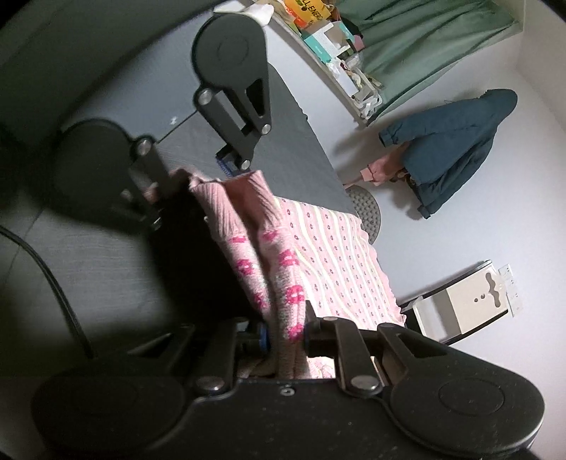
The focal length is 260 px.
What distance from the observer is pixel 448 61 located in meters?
0.97

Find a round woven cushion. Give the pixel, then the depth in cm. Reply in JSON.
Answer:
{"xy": [368, 209], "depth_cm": 168.7}

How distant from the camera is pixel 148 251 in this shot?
16.9 cm

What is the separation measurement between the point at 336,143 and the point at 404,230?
70.5 centimetres

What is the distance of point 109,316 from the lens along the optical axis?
0.415 ft

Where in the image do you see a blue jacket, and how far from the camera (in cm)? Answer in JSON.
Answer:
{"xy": [453, 149], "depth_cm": 110.7}

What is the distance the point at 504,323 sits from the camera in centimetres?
119.5

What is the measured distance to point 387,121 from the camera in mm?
1362

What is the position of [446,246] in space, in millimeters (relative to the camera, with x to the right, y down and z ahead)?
(993, 7, 1444)

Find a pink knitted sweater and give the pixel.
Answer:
[336,255]

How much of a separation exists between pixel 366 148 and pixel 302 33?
92.7cm

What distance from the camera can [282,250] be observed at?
11.3 centimetres

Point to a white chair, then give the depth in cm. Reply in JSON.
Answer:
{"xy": [471, 301], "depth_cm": 128.1}

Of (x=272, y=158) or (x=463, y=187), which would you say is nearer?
(x=272, y=158)

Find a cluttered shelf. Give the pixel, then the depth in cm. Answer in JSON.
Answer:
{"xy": [336, 39], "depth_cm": 84.2}

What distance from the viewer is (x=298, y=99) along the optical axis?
1.04 m

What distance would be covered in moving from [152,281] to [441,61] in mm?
1603

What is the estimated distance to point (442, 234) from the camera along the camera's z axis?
4.791 ft

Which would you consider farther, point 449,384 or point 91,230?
point 91,230

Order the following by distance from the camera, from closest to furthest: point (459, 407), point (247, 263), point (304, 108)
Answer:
point (459, 407), point (247, 263), point (304, 108)

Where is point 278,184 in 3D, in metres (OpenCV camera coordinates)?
(-0.016, -0.091, 0.391)

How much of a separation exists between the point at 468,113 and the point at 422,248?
884mm

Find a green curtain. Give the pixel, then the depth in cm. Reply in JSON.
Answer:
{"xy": [425, 46], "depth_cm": 99.5}
